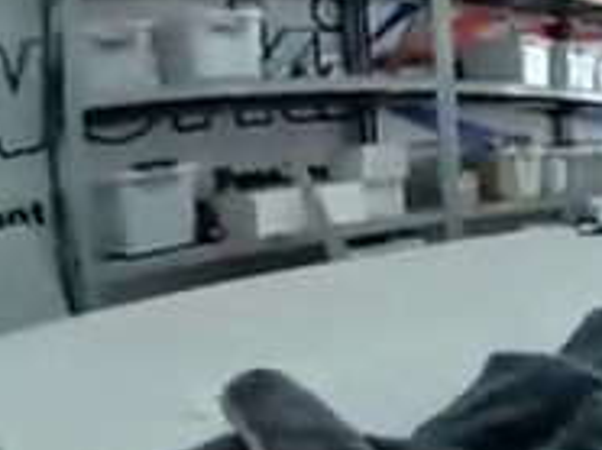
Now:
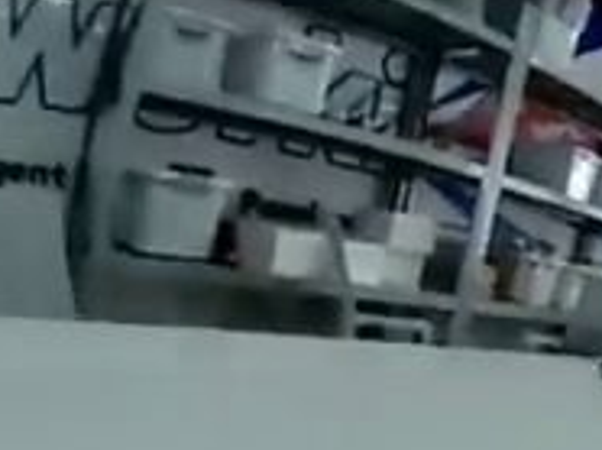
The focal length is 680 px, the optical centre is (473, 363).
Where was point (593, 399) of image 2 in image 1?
[564, 255]
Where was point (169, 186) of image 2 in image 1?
[136, 185]
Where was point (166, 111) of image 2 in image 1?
[115, 120]
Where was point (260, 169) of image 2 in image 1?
[225, 147]
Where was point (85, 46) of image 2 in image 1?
[24, 89]
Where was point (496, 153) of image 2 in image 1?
[442, 62]
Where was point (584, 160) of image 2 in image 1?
[532, 45]
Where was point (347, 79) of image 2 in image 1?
[283, 38]
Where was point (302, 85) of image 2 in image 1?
[236, 54]
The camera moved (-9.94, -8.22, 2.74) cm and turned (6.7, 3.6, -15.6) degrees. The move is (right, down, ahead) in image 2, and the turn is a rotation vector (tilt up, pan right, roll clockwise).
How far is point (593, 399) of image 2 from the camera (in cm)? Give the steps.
Same point in image 1: (564, 255)
Lens distortion: small
With the camera's turn undone = (564, 255) rotated by (-6.7, -3.6, 15.6) degrees = (535, 357)
Disparity in x = 535 − 593 = -58 px
Pixels from centre = 535 − 473 = 62 px
Depth = (focal length × move right − pixels from centre × move ahead) / disparity = (680 × (-9.94) − 62 × 2.74) / (-58) = (-6759.2 − 169.88) / (-58) = -6929.08 / (-58) = 119.5 cm
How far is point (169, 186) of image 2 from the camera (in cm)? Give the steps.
Same point in image 1: (136, 185)
Lens distortion: too large to triangulate
Estimated depth ≈ 203.2 cm
